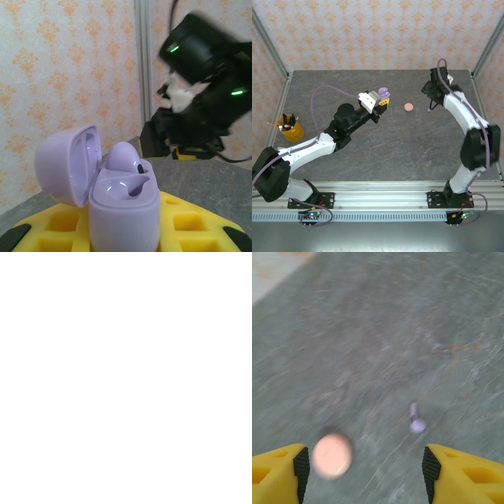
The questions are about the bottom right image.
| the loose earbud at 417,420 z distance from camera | 23.7 cm. |
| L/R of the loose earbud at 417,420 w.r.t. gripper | Right. |
